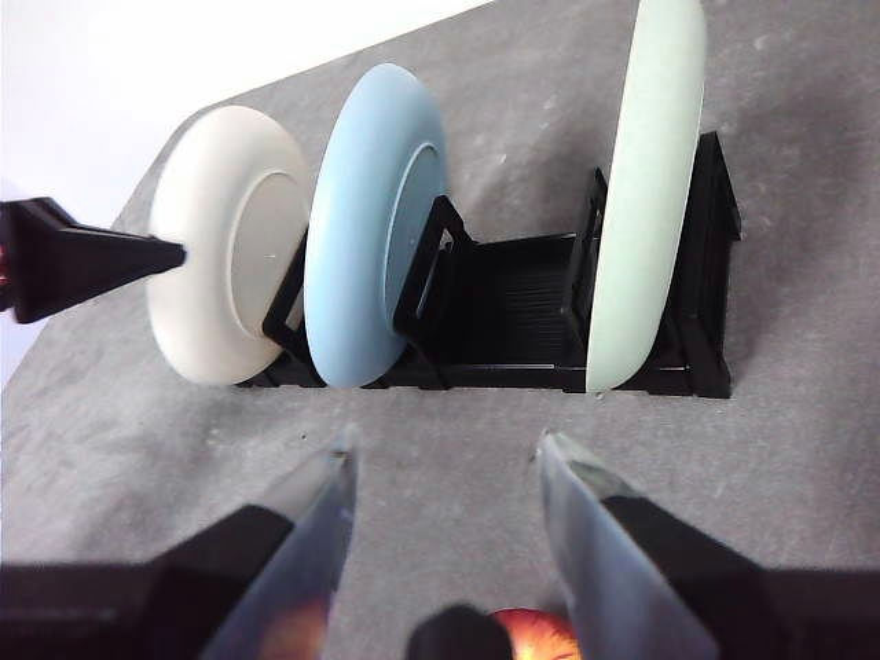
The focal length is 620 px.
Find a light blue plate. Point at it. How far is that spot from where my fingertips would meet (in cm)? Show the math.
Where the fingertips would meet: at (450, 447), depth ≈ 13.4 cm
Light blue plate: at (382, 168), depth ≈ 31.5 cm
Ahead = object depth − fingertip depth = 31.5 − 13.4 = 18.1 cm
Right of the fingertips ≈ -3.4 cm
Down from the fingertips ≈ -10.7 cm
Distance = √(ahead² + right² + down²) = √(18.1² + (-3.4)² + (-10.7)²) = 21.3 cm
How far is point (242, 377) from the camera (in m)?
0.462
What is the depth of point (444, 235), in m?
0.488
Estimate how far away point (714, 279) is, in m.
0.324
